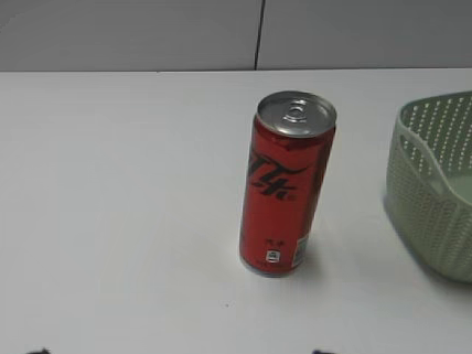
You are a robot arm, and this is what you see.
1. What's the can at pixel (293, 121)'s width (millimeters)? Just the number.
51
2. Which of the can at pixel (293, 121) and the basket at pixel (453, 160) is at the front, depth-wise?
can
